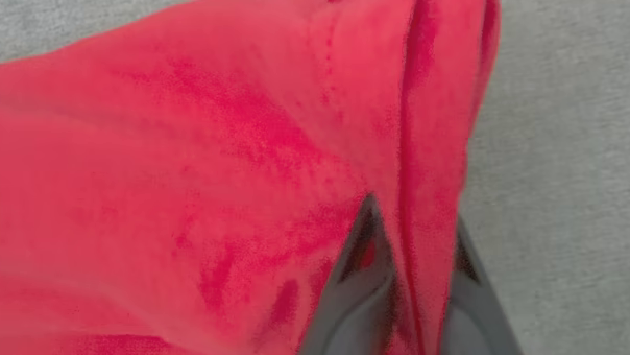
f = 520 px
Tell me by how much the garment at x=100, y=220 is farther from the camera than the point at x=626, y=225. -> The garment at x=100, y=220 sits 27 mm further back.
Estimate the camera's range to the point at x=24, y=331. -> It's 203 mm away.
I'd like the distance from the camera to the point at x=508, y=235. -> I'd say 168 mm.
